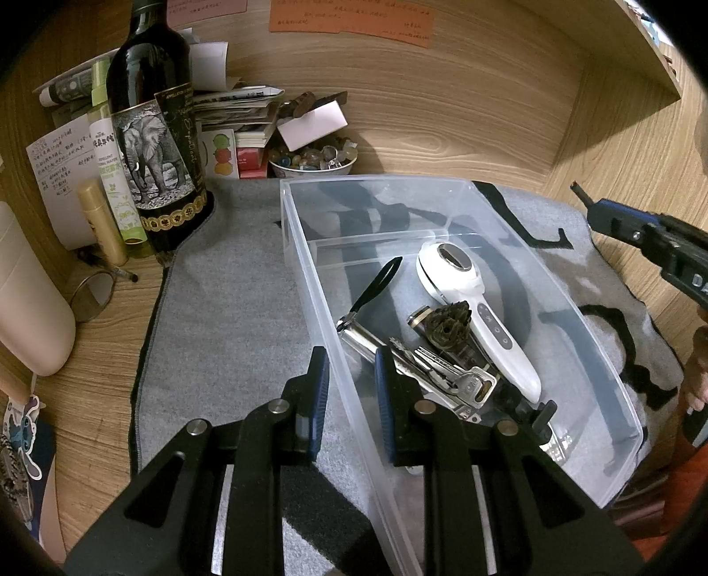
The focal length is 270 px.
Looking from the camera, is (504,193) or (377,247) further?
(504,193)

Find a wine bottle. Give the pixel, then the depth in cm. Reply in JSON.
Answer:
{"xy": [155, 133], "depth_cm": 13.0}

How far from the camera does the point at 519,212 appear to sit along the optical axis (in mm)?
326

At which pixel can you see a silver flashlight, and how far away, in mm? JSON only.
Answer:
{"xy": [367, 341], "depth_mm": 174}

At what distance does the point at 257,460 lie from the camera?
0.054m

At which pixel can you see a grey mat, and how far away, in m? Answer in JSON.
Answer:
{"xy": [230, 319], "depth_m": 0.182}

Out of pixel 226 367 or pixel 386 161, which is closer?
pixel 226 367

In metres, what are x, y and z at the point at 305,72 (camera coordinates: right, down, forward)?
(-0.047, -0.221, 0.218)

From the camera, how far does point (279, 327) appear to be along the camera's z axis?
0.183m

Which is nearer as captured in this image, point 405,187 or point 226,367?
point 226,367

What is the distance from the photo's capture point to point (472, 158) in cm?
34.0

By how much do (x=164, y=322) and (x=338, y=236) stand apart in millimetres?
160

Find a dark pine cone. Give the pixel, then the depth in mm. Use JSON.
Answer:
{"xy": [447, 324], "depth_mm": 172}

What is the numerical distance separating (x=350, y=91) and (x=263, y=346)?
0.886ft

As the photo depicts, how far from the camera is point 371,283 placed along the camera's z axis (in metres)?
0.201

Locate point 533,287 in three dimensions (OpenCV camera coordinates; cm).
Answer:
(13.4, 0.2, 16.5)

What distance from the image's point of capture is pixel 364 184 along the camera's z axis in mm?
194

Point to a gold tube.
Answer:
[102, 222]

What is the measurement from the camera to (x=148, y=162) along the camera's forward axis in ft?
0.465

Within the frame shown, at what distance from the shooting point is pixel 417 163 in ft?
1.081

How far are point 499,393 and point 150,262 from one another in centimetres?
32.8

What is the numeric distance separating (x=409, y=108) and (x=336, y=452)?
13.65 inches

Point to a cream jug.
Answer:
[27,301]
